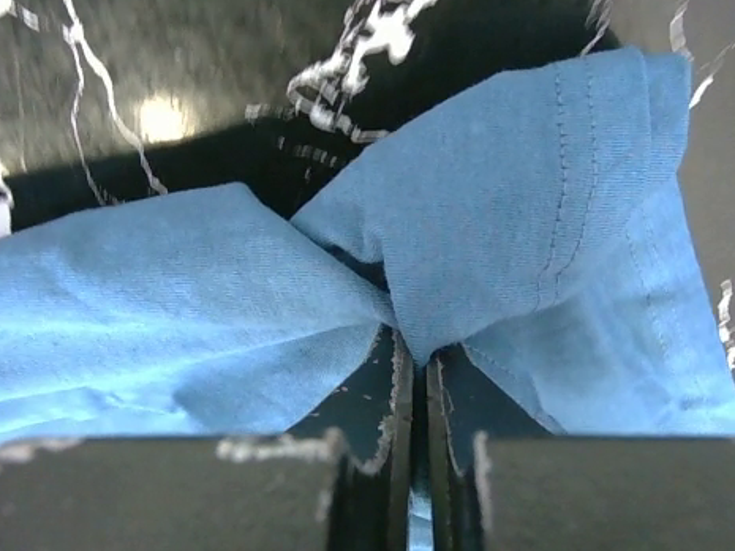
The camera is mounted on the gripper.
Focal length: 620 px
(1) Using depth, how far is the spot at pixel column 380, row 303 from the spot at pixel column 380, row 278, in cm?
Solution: 0.6cm
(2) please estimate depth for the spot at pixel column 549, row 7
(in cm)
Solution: 15.0cm
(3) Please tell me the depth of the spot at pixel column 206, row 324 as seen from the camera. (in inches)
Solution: 6.1in
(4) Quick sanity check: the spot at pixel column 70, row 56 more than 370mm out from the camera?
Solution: no
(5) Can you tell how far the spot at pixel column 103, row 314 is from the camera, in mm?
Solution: 156mm
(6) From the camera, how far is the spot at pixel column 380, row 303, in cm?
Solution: 14.5cm
